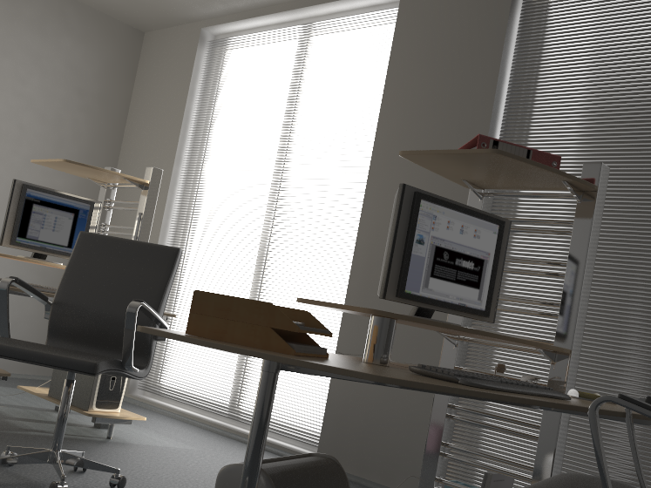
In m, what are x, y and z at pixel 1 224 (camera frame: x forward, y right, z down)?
(5.93, -2.43, -0.14)

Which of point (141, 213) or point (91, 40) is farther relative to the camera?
point (91, 40)

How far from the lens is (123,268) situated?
350cm

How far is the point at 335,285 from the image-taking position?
193 inches

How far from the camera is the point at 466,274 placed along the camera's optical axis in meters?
2.62

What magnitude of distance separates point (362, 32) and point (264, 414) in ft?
12.2

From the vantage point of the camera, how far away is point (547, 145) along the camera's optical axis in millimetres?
3944

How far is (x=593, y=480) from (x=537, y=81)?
2617 mm

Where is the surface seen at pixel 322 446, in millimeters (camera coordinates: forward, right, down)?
(4452, -15, 1178)

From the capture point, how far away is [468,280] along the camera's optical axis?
2620mm

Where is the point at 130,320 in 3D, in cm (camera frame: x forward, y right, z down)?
(304, -76, 30)

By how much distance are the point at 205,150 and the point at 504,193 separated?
340 centimetres

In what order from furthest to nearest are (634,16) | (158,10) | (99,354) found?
(158,10), (634,16), (99,354)

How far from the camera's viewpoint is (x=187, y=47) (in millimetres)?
6236

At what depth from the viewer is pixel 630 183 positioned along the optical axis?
11.8 feet

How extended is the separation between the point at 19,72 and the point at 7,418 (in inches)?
112

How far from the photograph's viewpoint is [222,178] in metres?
5.70

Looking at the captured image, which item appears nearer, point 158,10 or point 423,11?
point 423,11

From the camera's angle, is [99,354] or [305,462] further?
[99,354]

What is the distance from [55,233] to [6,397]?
4.18ft

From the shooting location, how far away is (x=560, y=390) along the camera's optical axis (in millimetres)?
2648

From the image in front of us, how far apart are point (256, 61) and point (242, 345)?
13.6ft

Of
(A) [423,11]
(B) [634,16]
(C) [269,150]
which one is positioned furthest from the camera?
(C) [269,150]
